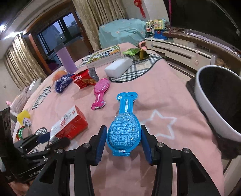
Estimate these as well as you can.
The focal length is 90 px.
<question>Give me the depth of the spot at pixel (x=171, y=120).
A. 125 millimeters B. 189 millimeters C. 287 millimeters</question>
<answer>A.</answer>
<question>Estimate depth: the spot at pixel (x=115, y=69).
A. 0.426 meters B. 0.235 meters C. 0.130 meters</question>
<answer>B.</answer>
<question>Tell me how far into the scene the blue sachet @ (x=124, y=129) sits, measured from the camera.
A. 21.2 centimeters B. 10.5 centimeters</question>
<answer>B.</answer>
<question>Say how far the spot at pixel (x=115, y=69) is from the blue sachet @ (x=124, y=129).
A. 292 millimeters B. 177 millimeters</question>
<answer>B.</answer>
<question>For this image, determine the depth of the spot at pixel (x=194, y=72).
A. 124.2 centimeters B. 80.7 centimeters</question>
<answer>B.</answer>
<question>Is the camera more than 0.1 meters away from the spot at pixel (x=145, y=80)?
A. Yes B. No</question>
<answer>A.</answer>
